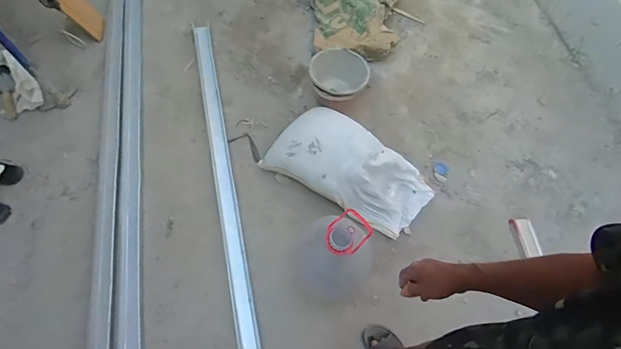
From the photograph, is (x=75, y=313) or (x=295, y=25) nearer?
(x=75, y=313)

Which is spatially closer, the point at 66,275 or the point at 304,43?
the point at 66,275

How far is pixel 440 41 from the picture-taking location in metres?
2.017

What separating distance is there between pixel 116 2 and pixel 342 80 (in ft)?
4.357

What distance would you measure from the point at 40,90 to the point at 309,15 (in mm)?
1307

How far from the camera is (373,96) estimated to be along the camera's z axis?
1782 millimetres

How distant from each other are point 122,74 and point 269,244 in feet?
3.598

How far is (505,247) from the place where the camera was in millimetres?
1537

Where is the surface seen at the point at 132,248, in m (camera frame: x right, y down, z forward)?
(-0.705, 0.293, 1.446)

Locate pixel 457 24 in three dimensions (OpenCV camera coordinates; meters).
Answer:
(0.846, -0.864, 2.100)

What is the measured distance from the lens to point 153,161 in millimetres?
1677

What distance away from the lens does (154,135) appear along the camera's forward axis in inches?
68.08

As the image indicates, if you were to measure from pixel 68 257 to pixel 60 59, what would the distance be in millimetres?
976

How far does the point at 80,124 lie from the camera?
1.809 metres

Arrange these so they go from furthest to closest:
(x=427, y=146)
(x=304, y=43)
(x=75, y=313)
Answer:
1. (x=304, y=43)
2. (x=427, y=146)
3. (x=75, y=313)

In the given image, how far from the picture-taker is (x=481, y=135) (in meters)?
1.728

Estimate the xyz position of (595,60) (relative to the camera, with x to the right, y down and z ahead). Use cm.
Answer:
(146.7, -58.5, 187.9)

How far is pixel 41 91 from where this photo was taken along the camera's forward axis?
1.586m

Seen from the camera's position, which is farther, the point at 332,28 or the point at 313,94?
the point at 332,28

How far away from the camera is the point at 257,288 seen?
4.486 ft

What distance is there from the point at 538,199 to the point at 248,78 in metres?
1.447

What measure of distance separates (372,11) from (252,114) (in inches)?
35.03

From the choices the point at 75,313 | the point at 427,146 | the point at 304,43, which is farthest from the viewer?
the point at 304,43
